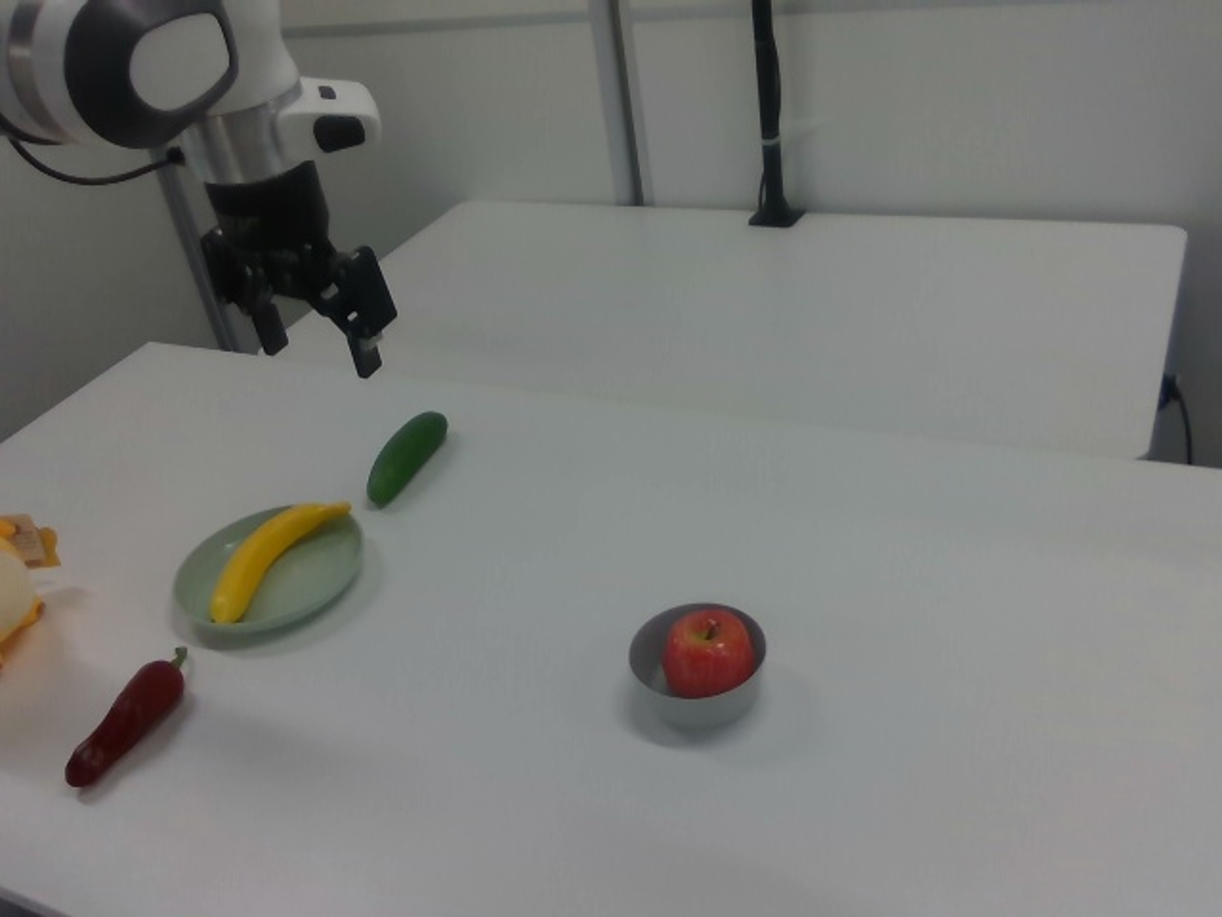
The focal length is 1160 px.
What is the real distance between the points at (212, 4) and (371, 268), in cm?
20.5
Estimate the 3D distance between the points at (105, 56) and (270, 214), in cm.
17.1
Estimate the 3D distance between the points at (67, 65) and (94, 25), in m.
0.026
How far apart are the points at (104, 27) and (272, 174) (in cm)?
16.4
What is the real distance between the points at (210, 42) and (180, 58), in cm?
2.4
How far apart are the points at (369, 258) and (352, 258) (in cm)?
1.5
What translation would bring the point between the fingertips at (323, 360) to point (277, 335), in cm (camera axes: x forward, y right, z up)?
1.2, -3.9, 2.1
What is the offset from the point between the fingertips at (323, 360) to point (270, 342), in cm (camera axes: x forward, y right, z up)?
0.6, -4.3, 1.4
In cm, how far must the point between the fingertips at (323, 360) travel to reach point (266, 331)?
5.0
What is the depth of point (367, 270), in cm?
81.6
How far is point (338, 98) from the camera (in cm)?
77.3
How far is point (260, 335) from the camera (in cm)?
89.8
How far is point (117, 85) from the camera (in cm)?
63.0
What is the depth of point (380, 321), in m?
0.834
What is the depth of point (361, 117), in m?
0.767
